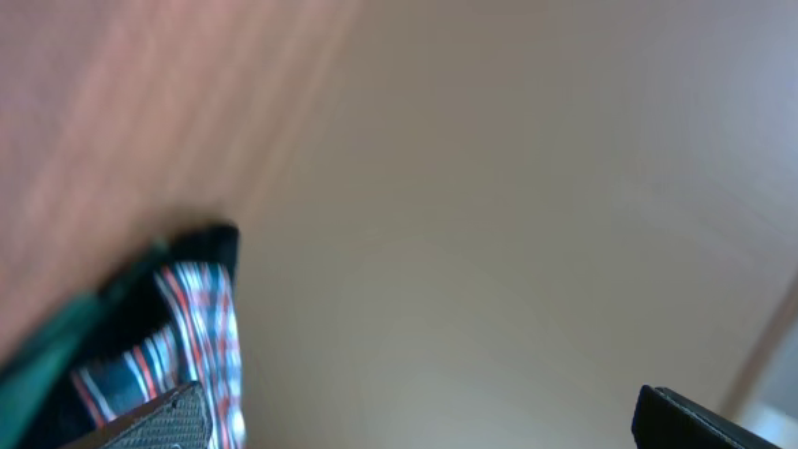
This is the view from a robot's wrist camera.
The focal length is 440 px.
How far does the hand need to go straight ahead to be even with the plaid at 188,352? approx. 17 cm
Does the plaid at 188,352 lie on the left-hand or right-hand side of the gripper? left
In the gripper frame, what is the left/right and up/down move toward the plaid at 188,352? left: 17 cm, down: 12 cm
